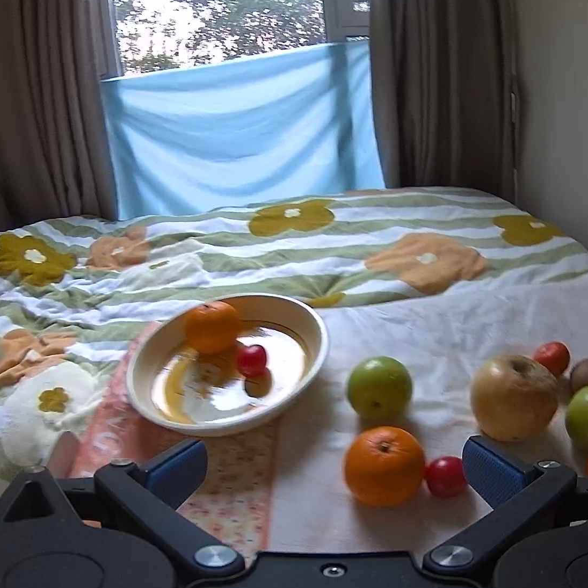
The large orange located at (385, 463) is roughly 5.5 centimetres across.
In this image, the depth of the large orange located at (385, 463) is roughly 25.4 centimetres.
From the viewpoint of this photo, the pale blue cloth is 142.5 centimetres away.
